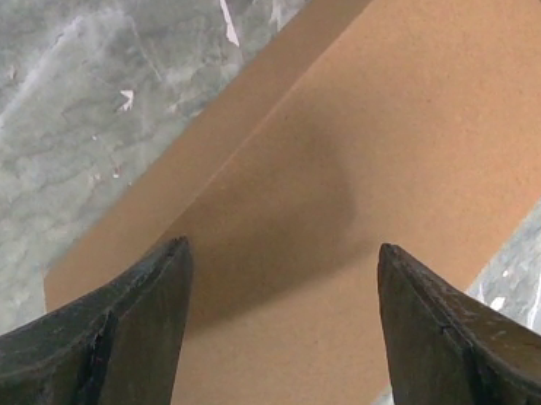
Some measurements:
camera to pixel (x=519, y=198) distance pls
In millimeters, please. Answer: Close to 187 mm.
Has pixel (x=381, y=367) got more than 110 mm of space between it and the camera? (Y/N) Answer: Y
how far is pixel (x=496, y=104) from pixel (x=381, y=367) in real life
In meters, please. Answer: Looks like 0.091 m.
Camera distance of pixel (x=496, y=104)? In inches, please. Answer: Close to 7.0 in.
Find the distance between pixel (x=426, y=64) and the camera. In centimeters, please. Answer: 16.8 cm or so.
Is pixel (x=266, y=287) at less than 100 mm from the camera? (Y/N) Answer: N
